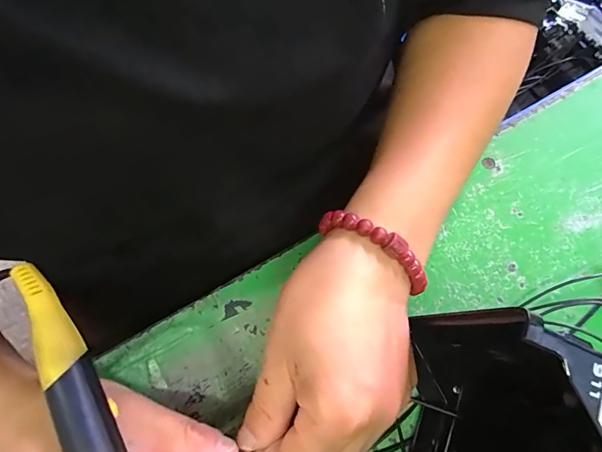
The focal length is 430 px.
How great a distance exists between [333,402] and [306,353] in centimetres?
2.3

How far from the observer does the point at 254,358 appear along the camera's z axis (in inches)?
10.23

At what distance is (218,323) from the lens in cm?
27.3

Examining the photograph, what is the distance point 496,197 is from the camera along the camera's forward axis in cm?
27.9

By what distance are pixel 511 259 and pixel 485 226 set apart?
28 millimetres

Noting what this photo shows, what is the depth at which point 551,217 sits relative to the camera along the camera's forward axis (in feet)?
0.874

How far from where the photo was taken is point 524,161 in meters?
0.286

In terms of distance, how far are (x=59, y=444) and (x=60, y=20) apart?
0.497 ft

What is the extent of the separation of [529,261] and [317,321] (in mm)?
162

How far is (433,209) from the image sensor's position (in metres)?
0.217

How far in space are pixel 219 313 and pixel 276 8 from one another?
177mm

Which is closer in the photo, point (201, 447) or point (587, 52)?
point (201, 447)

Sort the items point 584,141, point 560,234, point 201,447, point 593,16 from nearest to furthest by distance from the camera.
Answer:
point 201,447, point 560,234, point 584,141, point 593,16

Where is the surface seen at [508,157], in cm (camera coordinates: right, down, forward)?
(14.9, -4.9, 28.9)

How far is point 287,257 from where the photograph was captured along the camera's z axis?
0.284 metres

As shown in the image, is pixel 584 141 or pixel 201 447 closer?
pixel 201 447

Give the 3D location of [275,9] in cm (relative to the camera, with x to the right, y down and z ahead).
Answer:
(-0.9, -8.4, 17.6)

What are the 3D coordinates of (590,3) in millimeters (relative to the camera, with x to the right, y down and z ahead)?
(363, -280, 497)

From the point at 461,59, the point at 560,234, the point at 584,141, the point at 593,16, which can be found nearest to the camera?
the point at 461,59

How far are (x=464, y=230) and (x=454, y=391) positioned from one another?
0.106 m

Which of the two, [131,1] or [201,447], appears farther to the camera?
[201,447]

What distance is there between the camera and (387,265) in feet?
0.638

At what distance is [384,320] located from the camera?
7.37 inches
